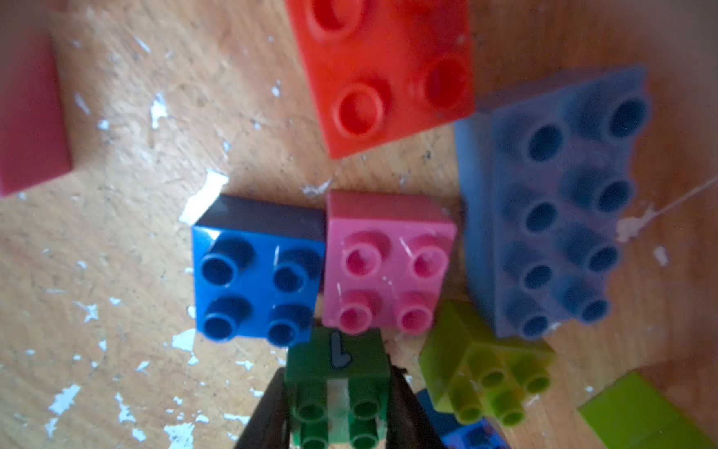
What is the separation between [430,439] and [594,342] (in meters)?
0.10

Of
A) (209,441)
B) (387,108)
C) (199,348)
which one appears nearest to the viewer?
(387,108)

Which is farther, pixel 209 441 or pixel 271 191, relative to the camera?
pixel 209 441

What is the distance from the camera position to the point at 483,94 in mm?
76

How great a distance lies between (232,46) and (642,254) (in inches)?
5.76

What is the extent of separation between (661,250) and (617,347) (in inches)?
1.78

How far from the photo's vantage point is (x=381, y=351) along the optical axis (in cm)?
8.8

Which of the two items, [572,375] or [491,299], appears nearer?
[491,299]

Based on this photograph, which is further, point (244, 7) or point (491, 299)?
point (491, 299)

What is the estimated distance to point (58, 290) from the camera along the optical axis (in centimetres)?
8.1

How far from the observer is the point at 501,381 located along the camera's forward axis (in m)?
0.09

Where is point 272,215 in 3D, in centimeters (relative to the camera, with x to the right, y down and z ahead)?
(-2.3, -0.2, 7.2)

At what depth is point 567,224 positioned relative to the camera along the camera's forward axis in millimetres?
72

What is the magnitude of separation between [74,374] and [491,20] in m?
0.17

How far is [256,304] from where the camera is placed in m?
0.07

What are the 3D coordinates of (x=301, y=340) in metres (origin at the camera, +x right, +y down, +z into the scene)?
(-0.016, 0.030, 0.074)

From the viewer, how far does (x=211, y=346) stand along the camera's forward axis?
0.322 feet

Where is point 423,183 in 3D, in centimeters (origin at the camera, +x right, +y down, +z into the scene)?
(1.9, -1.1, 8.4)

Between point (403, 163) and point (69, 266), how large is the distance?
0.351 feet

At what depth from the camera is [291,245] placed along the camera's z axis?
0.07 m

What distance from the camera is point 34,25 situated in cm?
5.5

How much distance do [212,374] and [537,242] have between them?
119mm

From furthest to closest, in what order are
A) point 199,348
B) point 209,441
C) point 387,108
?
point 209,441 → point 199,348 → point 387,108
